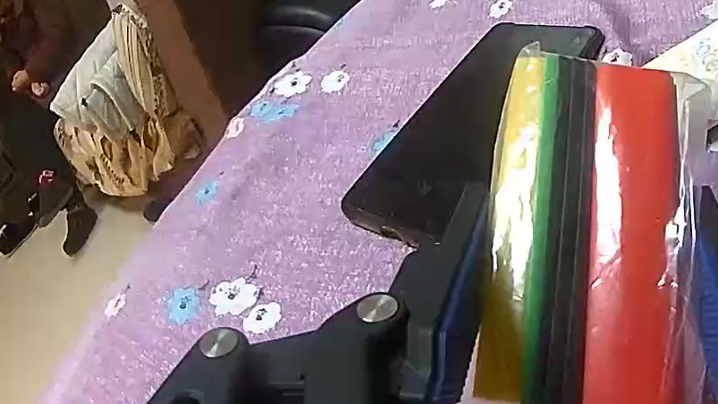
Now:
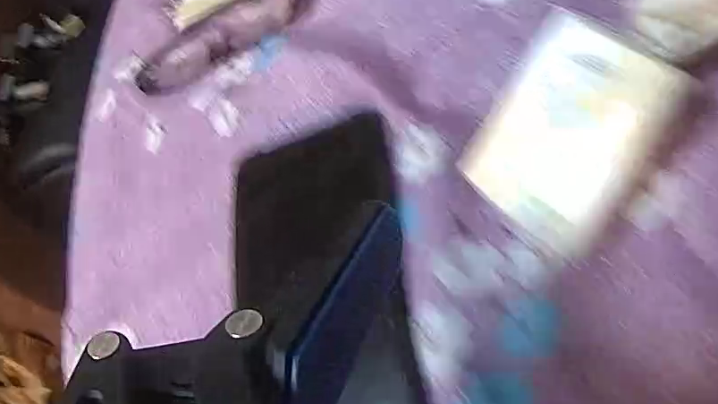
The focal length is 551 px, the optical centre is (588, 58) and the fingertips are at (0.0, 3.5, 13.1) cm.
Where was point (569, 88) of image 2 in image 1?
[715, 45]
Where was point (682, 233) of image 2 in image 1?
out of view
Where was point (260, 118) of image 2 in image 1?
[525, 16]
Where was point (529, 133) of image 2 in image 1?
[677, 61]
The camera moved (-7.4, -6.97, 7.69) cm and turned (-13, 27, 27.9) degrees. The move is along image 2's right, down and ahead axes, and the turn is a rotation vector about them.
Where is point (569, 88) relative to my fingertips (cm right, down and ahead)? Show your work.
Match in image 1: (715, 45)
Lens distortion: small
Corrected for the turn = (715, 45) rotated by (13, -27, -27.9) degrees = (405, -77)
Parallax in y = -77 - 88 = -165 px
Pixels from centre = -77 - 58 = -135 px
Depth = (focal length * move down - pixels from centre * move ahead) / parallax = (551 * (-6.97) - (-135) * 7.69) / (-165) = (-3840.47 - (-1038.15)) / (-165) = -2802.32 / (-165) = 17.0 cm
Right of the camera = (x - centre x) * depth / focal length = (569 - 588) * 17.0 / 551 = -0.6 cm
Down from the camera = (y - centre y) * depth / focal length = (88 - 58) * 17.0 / 551 = 0.9 cm
From the fingertips = (right, down, depth) - fingertips = (-0.6, 0.9, 17.0) - (0.0, 3.5, 13.1) = (-0.6, -2.6, 3.9) cm
Between the fingers? no
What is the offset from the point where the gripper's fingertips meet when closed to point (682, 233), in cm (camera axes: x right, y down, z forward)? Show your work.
Match in image 1: out of view, so can't triangulate
Depth ≈ 16.3 cm
Right of the camera ≈ 2.9 cm
Down from the camera ≈ 5.4 cm
From the fingertips = (right, down, depth) - fingertips = (2.9, 5.4, 16.3) - (0.0, 3.5, 13.1) = (2.9, 1.9, 3.2) cm
Between the fingers? no
